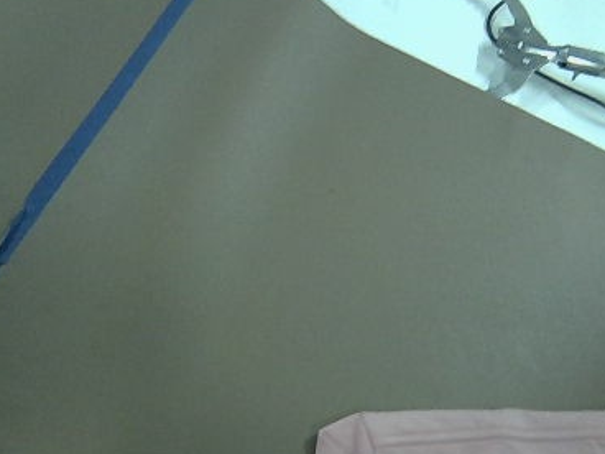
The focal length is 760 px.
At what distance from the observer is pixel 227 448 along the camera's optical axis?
32.1cm

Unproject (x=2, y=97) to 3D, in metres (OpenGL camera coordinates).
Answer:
(-0.155, 0.066, -0.403)

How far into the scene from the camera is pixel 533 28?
62.5 cm

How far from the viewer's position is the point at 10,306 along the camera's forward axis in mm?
337

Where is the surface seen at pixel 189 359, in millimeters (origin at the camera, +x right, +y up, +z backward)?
(-51, -60, -341)

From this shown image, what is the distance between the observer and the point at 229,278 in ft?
1.211

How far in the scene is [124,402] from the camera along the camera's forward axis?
32.2cm

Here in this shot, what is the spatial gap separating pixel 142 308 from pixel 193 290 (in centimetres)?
2.6

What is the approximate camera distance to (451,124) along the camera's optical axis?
0.464 meters

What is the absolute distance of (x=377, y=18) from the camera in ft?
1.913

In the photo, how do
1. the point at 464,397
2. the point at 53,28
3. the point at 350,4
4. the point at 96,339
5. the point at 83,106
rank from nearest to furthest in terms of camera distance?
the point at 96,339
the point at 464,397
the point at 83,106
the point at 53,28
the point at 350,4

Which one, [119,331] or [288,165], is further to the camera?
[288,165]

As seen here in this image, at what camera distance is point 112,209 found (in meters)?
0.378

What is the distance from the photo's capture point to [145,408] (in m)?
0.323

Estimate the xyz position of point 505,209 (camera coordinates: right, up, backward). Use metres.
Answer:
(0.114, 0.009, -0.435)

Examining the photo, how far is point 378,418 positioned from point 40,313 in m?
0.159

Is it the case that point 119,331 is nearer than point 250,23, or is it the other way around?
point 119,331

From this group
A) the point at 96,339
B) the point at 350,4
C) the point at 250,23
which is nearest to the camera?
the point at 96,339

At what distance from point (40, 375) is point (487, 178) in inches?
10.52

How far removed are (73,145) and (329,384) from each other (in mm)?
178

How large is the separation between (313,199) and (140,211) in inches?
3.56

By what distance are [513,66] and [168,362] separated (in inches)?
15.62

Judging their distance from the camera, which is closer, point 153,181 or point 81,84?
point 153,181
